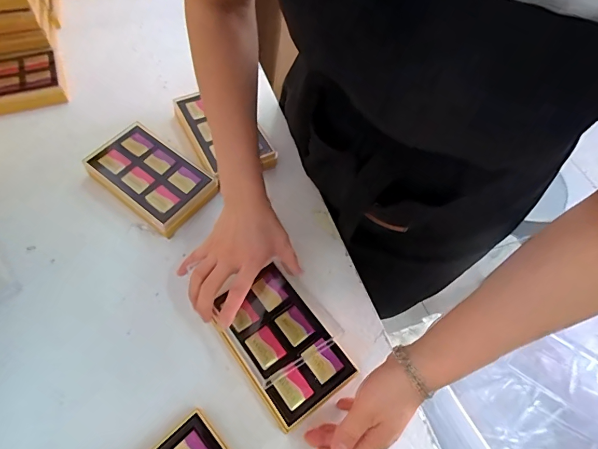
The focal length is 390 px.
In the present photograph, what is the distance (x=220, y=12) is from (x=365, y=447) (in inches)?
16.81

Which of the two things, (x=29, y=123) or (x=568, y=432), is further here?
(x=568, y=432)

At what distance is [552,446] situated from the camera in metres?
0.735

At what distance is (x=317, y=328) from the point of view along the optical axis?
0.465 metres

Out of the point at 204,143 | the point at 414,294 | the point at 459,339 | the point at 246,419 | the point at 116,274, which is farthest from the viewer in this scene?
the point at 414,294

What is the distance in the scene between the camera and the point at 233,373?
443 millimetres

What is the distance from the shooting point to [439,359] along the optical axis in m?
0.348

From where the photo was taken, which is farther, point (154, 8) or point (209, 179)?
point (154, 8)

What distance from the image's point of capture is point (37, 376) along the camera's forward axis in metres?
0.429

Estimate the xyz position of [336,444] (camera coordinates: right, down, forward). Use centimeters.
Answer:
(3.3, 20.3, 36.9)

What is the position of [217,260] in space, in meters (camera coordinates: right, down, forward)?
(-0.093, 0.040, 0.435)

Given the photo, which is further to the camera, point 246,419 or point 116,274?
point 116,274

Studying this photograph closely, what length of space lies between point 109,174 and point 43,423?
12.81 inches

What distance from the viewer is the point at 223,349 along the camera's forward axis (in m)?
0.451

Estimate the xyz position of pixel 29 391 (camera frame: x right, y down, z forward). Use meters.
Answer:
(-0.307, 0.189, 0.419)

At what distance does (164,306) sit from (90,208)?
0.625 ft

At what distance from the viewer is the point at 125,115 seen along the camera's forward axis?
62.6 cm

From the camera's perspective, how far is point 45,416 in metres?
0.410

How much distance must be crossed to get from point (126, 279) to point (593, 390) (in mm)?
820

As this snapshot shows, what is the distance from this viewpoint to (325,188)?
0.549 m

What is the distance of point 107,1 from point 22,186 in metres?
0.484

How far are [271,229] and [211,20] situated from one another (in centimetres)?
22.4

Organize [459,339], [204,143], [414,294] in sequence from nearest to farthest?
[459,339], [204,143], [414,294]
